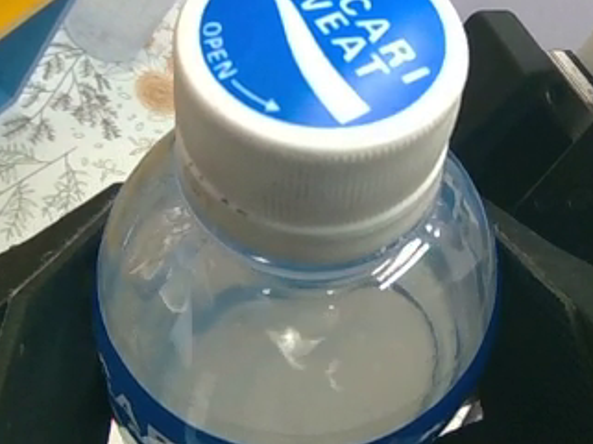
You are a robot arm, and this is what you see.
### Depth estimate for the plastic bottle at (318,63), please.
7.5 cm

### How much lateral travel brings the tool tip in line with the plastic bottle at (318,63)?
right by 0.4 cm

